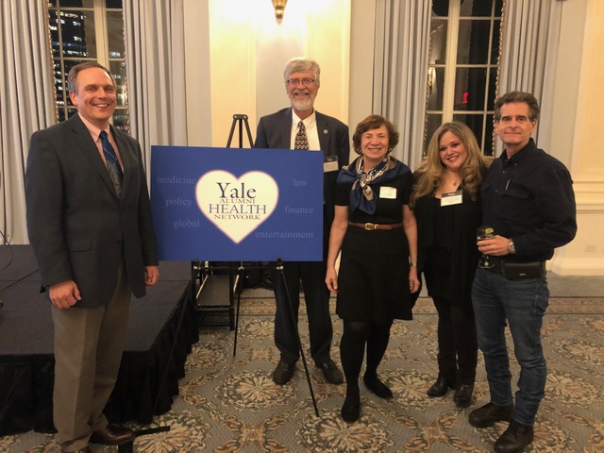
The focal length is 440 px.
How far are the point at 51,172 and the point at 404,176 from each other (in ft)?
4.73

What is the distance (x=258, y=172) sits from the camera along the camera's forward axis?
6.49 feet

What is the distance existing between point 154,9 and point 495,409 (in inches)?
177

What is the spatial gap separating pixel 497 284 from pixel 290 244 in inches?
35.9

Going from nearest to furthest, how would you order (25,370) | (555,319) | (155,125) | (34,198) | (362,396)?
(34,198) → (25,370) → (362,396) → (555,319) → (155,125)

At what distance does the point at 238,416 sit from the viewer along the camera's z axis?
7.15 feet

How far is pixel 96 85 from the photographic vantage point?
1595mm

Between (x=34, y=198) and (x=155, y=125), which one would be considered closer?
(x=34, y=198)

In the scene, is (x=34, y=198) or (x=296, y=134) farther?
(x=296, y=134)

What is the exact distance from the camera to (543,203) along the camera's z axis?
1654mm

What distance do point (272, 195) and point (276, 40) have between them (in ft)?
9.24

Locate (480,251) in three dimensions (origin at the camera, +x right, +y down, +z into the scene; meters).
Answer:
(0.78, 0.11, 1.91)

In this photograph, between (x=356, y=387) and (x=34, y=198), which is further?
(x=356, y=387)

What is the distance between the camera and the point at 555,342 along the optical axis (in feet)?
9.95

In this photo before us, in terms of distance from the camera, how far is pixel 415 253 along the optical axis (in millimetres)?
2100

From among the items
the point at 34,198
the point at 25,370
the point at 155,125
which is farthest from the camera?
the point at 155,125

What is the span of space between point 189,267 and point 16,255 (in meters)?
1.54

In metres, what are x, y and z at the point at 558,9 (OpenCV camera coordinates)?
(2.60, -2.20, 4.46)

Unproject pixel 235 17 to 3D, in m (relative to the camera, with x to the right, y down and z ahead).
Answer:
(-0.64, -2.02, 4.23)

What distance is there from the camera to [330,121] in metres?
2.39

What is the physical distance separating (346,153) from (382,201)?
0.58m

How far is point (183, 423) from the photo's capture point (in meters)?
2.12

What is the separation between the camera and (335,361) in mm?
2723
